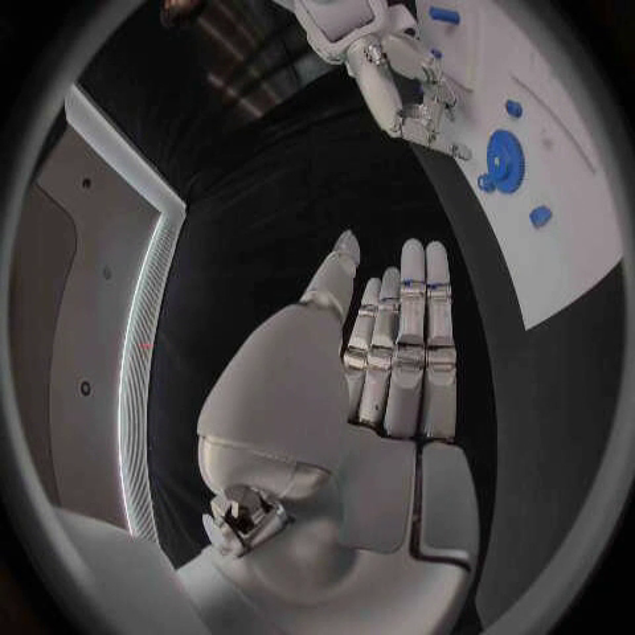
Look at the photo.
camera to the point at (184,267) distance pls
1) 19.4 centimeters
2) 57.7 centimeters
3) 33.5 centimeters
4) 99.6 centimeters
4) 99.6 centimeters
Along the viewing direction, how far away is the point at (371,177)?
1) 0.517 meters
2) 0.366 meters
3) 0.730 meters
3) 0.730 meters
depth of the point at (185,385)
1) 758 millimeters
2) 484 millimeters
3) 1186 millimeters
1) 758 millimeters
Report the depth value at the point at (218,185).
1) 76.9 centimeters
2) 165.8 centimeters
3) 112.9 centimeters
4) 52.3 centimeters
3) 112.9 centimeters
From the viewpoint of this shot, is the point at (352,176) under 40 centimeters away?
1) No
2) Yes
1) No
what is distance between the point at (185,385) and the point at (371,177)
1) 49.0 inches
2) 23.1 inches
1) 49.0 inches
